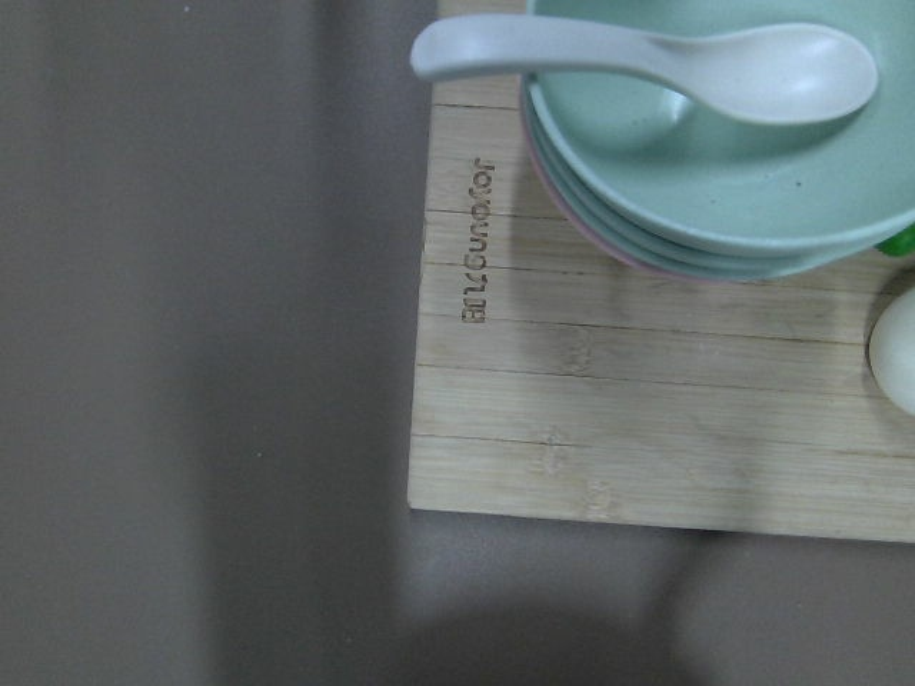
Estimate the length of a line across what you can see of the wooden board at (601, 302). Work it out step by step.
Physical span: about 19.6 cm
Edge pixels: (420, 291), (874, 320)
Apparent span = sqrt((874 - 420)^2 + (320 - 291)^2) = 455 px
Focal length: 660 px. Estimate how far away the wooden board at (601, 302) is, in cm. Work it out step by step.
Distance = focal length * physical span / apparent span = 660 * 19.6 / 455 = 28.4 cm
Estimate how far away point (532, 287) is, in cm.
28.5
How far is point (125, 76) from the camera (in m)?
0.297
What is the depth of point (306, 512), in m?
0.305
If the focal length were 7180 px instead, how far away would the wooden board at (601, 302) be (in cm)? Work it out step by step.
Distance = focal length * physical span / apparent span = 7180 * 19.6 / 455 = 309.3 cm
